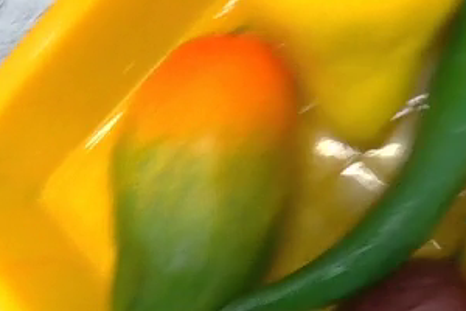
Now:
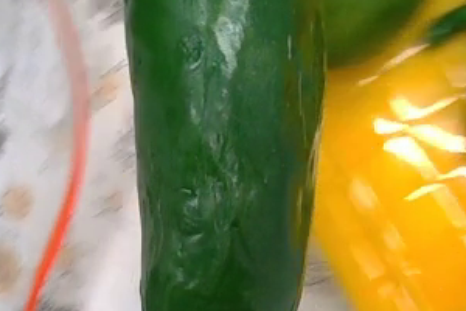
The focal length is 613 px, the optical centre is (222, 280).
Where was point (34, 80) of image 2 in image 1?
out of view
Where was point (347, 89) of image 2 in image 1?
out of view
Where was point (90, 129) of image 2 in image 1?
out of view
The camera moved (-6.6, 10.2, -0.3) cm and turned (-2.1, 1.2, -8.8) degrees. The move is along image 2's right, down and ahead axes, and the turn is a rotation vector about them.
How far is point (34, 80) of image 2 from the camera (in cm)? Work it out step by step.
Same point in image 1: out of view, so can't triangulate
Depth by eye ≈ 31.1 cm
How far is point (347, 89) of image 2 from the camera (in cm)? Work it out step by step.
Same point in image 1: out of view, so can't triangulate
Depth by eye ≈ 26.4 cm
